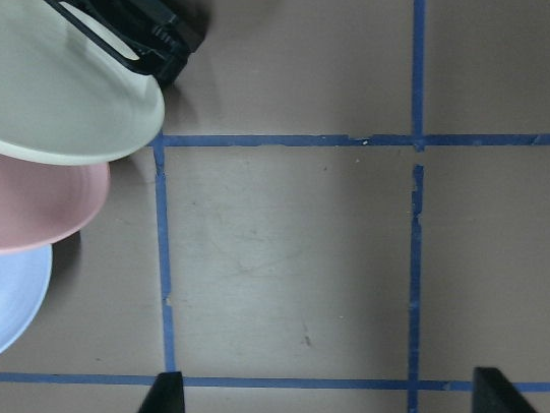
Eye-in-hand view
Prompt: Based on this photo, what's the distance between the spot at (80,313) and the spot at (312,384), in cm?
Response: 24.3 centimetres

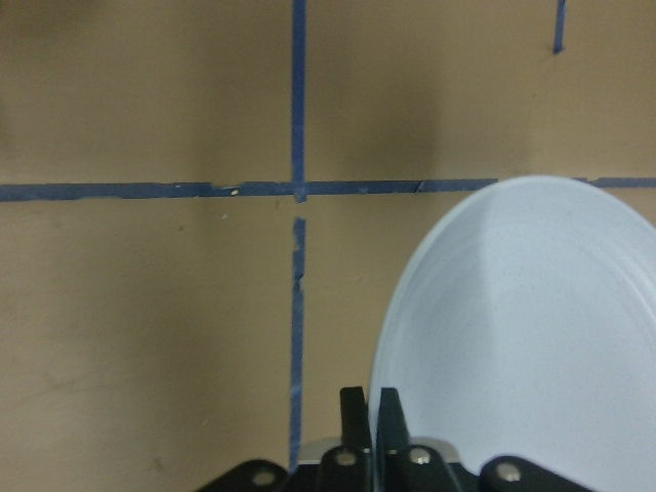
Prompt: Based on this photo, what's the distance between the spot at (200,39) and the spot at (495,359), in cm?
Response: 26.1 centimetres

